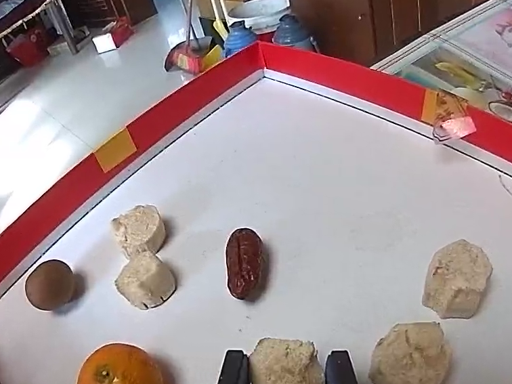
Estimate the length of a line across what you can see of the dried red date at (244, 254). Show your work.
True size ≈ 2.9 cm
Edges: (243, 228), (247, 298)
Size in the image = √((247 - 243)² + (298 - 228)²) = 70 px
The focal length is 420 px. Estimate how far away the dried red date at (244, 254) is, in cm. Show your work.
Distance = focal length · true size / size in the image = 420 · 2.9 / 70 = 17.4 cm
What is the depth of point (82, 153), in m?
1.78
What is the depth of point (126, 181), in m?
0.23
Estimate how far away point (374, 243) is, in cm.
18.3
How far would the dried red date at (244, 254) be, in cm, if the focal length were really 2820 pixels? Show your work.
Distance = focal length · true size / size in the image = 2820 · 2.9 / 70 = 116.8 cm
